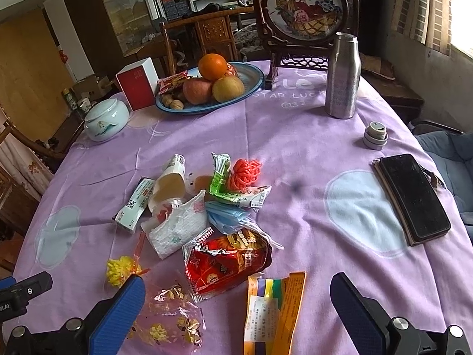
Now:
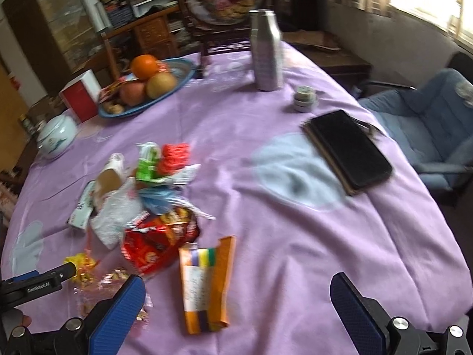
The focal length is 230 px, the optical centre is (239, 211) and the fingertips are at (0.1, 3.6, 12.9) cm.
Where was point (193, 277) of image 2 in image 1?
[256, 308]
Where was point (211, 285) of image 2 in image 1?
[274, 318]
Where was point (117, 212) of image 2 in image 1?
[180, 223]
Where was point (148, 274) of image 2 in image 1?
[203, 295]
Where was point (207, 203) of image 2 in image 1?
[277, 231]
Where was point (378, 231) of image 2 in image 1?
[429, 284]
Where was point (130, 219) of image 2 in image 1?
[194, 233]
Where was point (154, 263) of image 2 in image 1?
[212, 284]
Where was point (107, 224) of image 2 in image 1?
[166, 234]
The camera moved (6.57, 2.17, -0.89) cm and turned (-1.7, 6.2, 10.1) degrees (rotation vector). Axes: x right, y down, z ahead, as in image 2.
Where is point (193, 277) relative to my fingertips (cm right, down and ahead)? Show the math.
Match in image 1: (256, 308)
Lens distortion: too large to triangulate
Depth by eye ≈ 25.8 cm
Right of the camera ≈ -5.4 cm
Down from the camera ≈ 7.8 cm
Offset = (right, down, depth) - fingertips = (-5.4, 7.8, 25.8) - (0.1, 3.6, 12.9) = (-5.5, 4.2, 12.9) cm
Would the fingertips close on that exact spot? no
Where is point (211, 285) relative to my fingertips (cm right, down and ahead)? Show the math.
Match in image 1: (274, 318)
Lens distortion: too large to triangulate
Depth by eye ≈ 26.0 cm
Right of the camera ≈ -3.3 cm
Down from the camera ≈ 8.7 cm
Offset = (right, down, depth) - fingertips = (-3.3, 8.7, 26.0) - (0.1, 3.6, 12.9) = (-3.4, 5.1, 13.1) cm
Would the fingertips close on that exact spot? no
